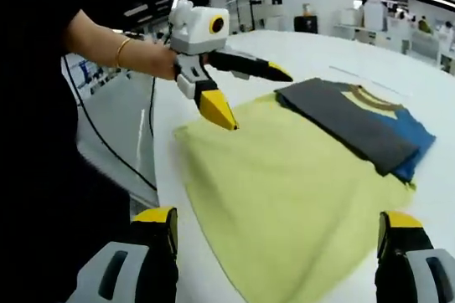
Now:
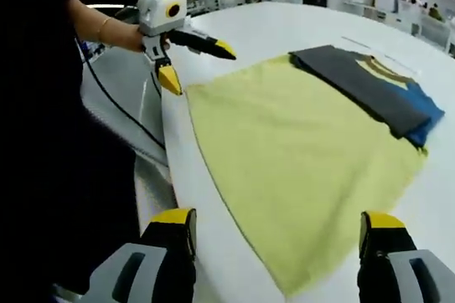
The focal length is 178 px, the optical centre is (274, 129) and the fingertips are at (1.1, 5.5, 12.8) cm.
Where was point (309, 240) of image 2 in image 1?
[290, 282]
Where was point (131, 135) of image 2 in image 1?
[125, 180]
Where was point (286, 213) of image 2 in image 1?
[267, 259]
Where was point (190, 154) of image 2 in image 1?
[179, 198]
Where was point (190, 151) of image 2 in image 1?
[179, 195]
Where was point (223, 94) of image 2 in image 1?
[208, 137]
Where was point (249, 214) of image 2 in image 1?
[233, 260]
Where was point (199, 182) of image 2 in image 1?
[187, 226]
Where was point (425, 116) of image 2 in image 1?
[413, 147]
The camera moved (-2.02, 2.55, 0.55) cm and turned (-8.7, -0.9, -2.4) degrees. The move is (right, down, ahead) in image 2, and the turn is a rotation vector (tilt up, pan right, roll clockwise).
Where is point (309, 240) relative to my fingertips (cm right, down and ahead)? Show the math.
Same point in image 1: (290, 282)
Lens distortion: too large to triangulate
Depth by eye ~ 13.2 cm
Right of the camera ~ 3.1 cm
Down from the camera ~ 9.6 cm
Offset = (right, down, depth) - fingertips = (3.1, 9.6, 13.2) - (1.1, 5.5, 12.8) = (2.0, 4.1, 0.4) cm
Between the fingers? no
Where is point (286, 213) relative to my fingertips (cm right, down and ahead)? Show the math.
Same point in image 1: (267, 259)
Lens distortion: too large to triangulate
Depth by eye ~ 15.2 cm
Right of the camera ~ 1.1 cm
Down from the camera ~ 7.8 cm
Offset = (right, down, depth) - fingertips = (1.1, 7.8, 15.2) - (1.1, 5.5, 12.8) = (0.0, 2.3, 2.4) cm
Between the fingers? no
